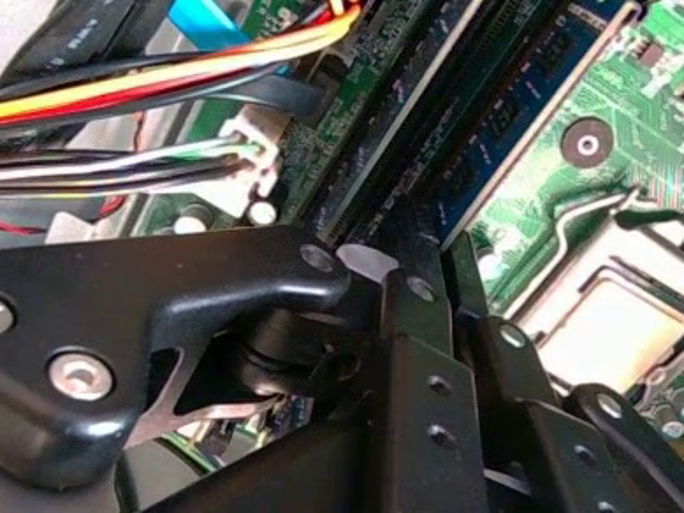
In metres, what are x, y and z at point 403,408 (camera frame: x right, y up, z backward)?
(0.008, -0.019, -0.086)

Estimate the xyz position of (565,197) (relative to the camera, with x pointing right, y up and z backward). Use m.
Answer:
(0.054, 0.014, -0.168)

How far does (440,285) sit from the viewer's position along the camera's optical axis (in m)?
0.131

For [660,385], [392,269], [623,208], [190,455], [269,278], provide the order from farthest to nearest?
1. [190,455]
2. [660,385]
3. [623,208]
4. [392,269]
5. [269,278]

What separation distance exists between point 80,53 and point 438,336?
0.071m

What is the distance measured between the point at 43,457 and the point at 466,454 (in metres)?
0.048

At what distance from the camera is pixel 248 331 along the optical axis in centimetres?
11.1

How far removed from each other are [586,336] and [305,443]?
117 millimetres

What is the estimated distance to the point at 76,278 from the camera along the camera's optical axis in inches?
3.45

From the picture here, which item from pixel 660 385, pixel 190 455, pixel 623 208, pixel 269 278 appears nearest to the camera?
pixel 269 278

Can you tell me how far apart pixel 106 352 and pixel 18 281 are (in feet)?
0.047

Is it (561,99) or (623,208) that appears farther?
(623,208)

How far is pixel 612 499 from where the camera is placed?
0.086 metres

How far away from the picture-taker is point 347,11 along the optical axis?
4.89 inches

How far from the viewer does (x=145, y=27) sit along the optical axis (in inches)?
4.42

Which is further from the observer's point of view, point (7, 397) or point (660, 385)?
point (660, 385)

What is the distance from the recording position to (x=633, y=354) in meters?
0.181

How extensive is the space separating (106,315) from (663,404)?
0.161 m

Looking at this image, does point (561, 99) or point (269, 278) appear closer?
point (269, 278)

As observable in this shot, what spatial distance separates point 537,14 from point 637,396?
0.107 m

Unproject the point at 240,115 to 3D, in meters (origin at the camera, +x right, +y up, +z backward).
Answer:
(-0.020, 0.028, -0.143)

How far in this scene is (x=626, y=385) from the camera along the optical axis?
18.6 centimetres

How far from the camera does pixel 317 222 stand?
0.155 m
